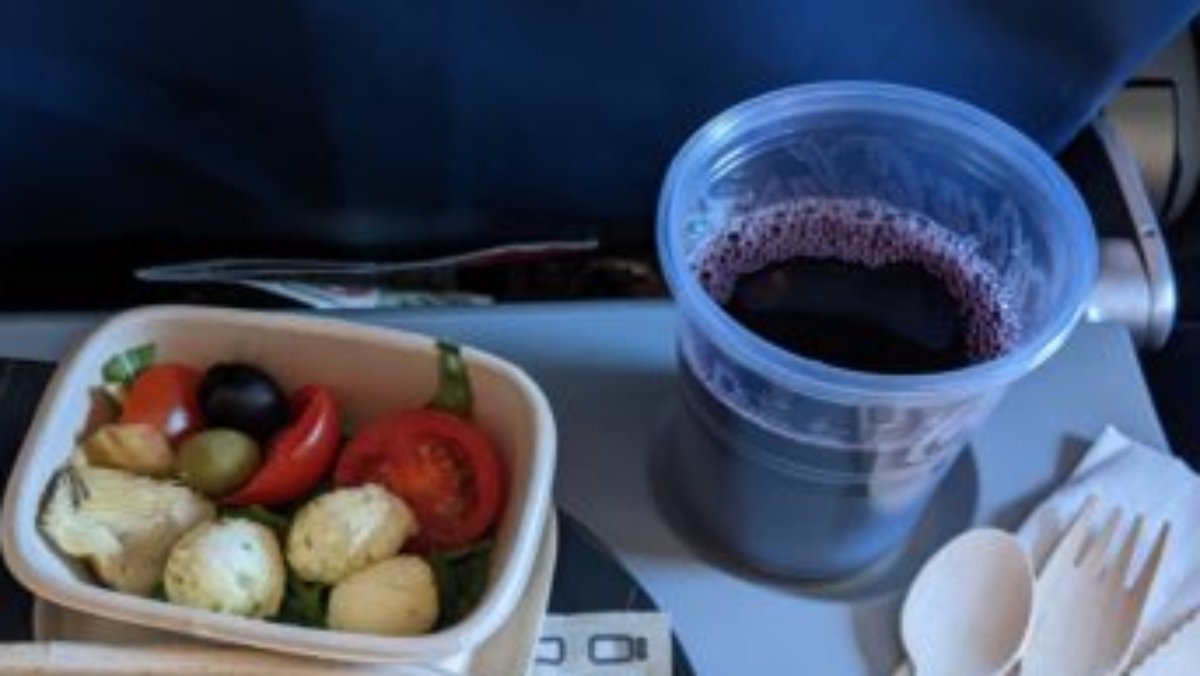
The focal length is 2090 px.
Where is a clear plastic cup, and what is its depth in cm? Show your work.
Position in the image: (827, 418)
Opposite edges: (750, 565), (946, 99)
Size in the image = √((946 − 750)² + (565 − 99)²) = 506 px
Real size ≈ 11.5 cm
Depth = focal length × real size / size in the image = 2090 × 11.5 / 506 = 47.5 cm
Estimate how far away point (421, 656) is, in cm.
43.8
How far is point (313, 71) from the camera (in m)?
0.510
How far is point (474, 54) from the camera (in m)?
0.504
